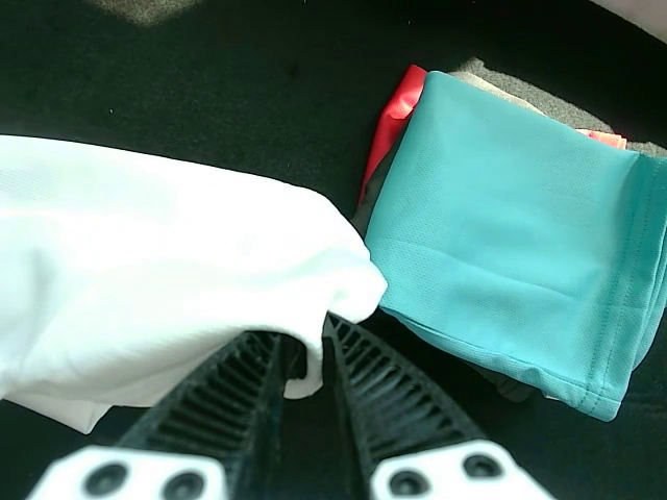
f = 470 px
Input: What's the straight distance from the teal shirt at [511, 251] over to the surface at [390, 267]?
Output: 6.8 cm
Input: So how far away from us is the surface at [390, 267] in this picture?
Output: 22.1 cm
Input: How much distance lies between the surface at [604, 430] and the surface at [395, 468], point to point?
Output: 29.3 cm
Input: Would you say the teal shirt at [511, 251] is behind the surface at [395, 468], depth-wise, from the camera's view? Yes or no?
Output: yes
Input: Please report the distance between the lens and the surface at [82, 356].
Output: 13.4 cm
Input: Estimate depth: the surface at [592, 305].
Output: 24.8 cm
Input: Hey, which is nearer the camera, the surface at [19, 97] or the surface at [236, 345]?
Output: the surface at [236, 345]
Input: Where along the depth axis is the surface at [604, 430], counting from the camera?
Output: 30.1 cm
